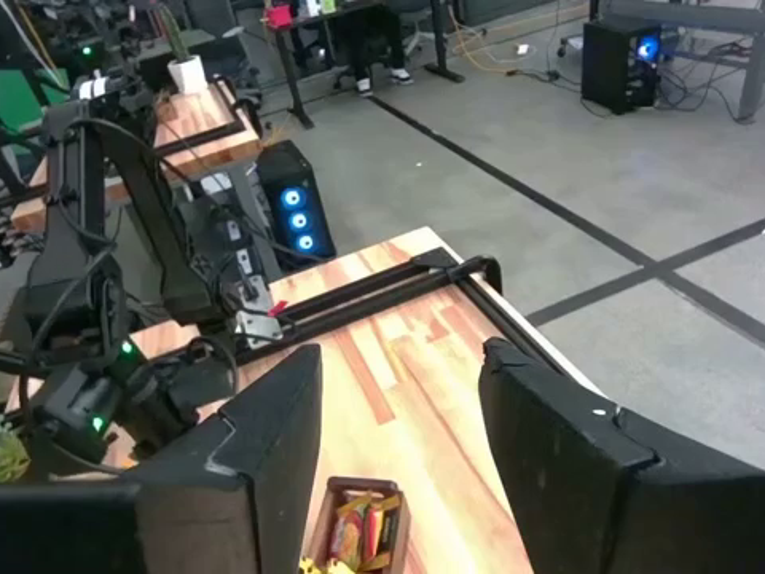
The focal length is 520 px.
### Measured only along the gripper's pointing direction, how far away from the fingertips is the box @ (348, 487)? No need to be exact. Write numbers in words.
Three hundred seven millimetres

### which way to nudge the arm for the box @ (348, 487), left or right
Left

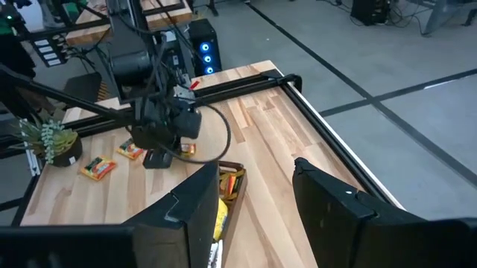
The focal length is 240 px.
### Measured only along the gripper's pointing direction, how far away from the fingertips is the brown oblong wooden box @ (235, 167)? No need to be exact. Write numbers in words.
Three hundred fifty-three millimetres

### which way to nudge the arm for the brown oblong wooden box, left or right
Left

